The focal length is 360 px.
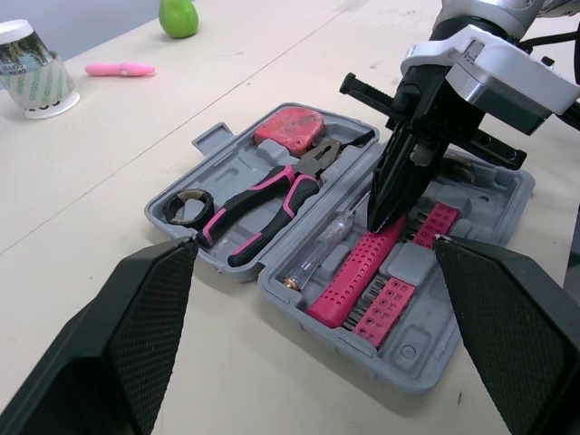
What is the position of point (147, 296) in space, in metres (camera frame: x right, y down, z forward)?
(-0.027, 0.015, 0.069)

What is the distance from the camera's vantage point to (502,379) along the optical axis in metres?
0.071

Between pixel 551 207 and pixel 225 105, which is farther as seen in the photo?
pixel 225 105

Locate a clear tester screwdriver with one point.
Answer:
(321, 248)

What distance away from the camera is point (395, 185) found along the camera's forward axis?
0.772ft

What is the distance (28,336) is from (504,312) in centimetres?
29.1

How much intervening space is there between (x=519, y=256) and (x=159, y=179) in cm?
33.4

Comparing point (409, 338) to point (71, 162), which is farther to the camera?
point (71, 162)

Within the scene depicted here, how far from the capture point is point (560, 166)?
29.7 centimetres

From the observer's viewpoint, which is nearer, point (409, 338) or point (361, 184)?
point (409, 338)

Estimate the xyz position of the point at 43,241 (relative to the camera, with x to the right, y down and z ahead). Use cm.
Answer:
(-21.6, 2.2, 31.4)

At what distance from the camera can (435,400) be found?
0.597ft

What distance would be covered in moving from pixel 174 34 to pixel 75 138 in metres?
0.306

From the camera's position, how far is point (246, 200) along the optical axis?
0.949 feet

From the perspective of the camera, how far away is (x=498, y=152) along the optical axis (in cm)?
22.1

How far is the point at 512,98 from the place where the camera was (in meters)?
0.152

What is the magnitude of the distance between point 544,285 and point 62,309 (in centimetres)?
29.2

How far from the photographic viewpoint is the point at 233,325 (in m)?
0.229
